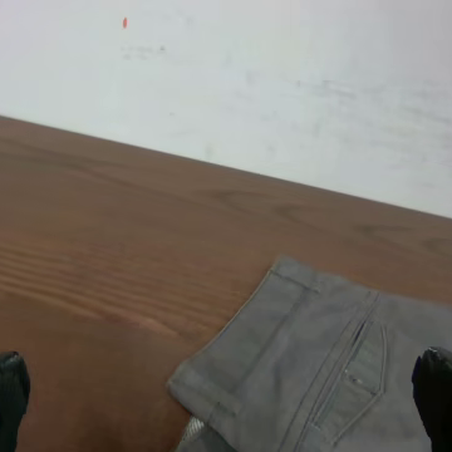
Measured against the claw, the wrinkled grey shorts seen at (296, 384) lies right.
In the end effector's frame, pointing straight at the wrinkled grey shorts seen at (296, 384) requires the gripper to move down.
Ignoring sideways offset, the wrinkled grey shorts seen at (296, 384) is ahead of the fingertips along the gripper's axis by 5.9 inches.
